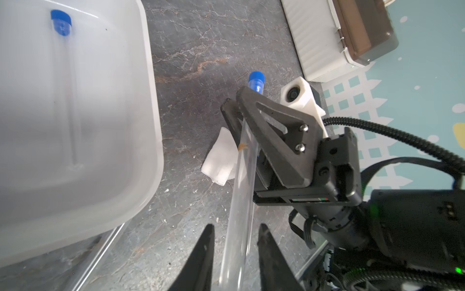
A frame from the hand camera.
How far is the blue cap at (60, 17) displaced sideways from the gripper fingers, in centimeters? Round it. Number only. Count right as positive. -18
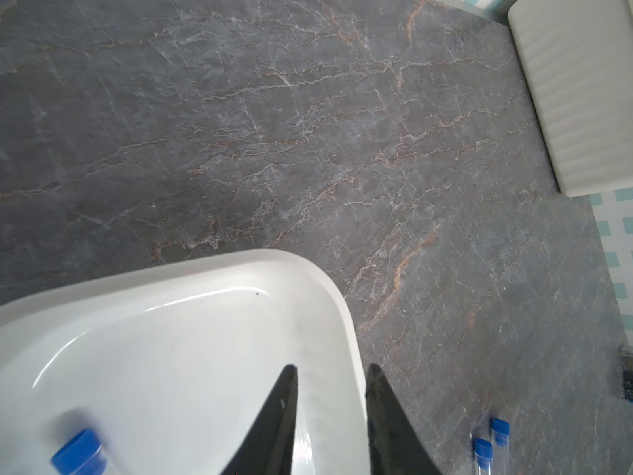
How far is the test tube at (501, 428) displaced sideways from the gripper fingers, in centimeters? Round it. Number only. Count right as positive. +18
